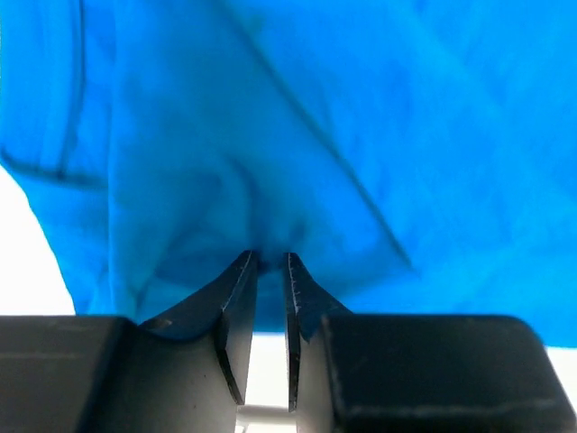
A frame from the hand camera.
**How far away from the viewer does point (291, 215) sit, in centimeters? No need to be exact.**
14 centimeters

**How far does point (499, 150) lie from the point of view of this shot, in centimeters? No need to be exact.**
13 centimeters

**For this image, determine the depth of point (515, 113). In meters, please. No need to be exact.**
0.12 meters

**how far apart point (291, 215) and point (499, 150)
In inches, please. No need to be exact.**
3 inches

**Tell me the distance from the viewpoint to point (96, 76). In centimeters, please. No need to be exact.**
11 centimeters

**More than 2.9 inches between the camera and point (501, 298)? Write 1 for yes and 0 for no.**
1

